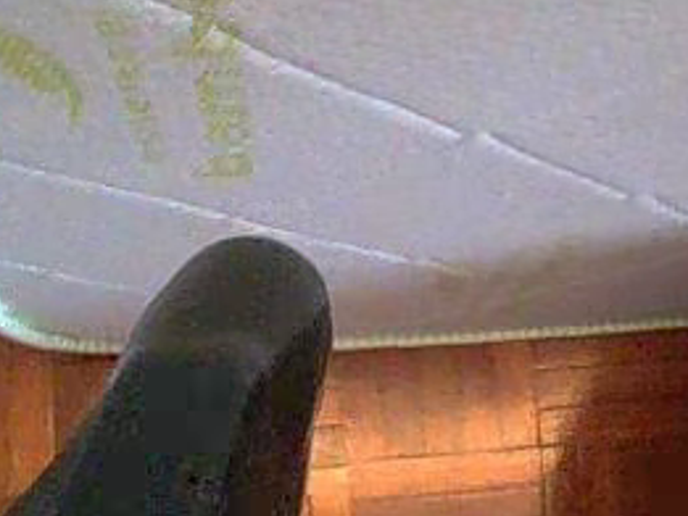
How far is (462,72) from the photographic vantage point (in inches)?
11.18

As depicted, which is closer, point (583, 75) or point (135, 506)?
point (135, 506)

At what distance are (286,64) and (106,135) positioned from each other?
0.215 feet

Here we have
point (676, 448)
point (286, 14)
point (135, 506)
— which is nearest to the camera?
point (135, 506)

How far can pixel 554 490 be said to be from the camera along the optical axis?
0.667 m

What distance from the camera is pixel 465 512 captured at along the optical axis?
26.26 inches

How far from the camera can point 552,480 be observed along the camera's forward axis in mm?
669

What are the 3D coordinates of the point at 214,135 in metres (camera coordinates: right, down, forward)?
(-0.036, -0.035, 0.314)

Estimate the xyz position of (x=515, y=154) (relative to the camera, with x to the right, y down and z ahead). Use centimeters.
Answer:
(5.6, -3.4, 34.8)

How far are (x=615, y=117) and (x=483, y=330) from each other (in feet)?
1.197

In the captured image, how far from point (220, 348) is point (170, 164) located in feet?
0.861

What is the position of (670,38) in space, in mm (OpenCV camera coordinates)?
(86, -58, 274)

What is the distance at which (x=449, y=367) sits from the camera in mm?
686

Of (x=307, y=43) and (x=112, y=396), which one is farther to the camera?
(x=307, y=43)

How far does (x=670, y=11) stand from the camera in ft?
0.854

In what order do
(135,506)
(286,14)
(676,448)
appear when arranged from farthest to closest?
(676,448), (286,14), (135,506)

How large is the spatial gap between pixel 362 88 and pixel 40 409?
444 mm

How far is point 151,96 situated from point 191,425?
8.95 inches

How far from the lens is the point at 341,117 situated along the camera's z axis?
0.305m

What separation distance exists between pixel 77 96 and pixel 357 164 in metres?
0.091

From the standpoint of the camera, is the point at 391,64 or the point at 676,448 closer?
the point at 391,64

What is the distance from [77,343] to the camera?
0.652 meters

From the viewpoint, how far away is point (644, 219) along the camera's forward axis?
0.430 m
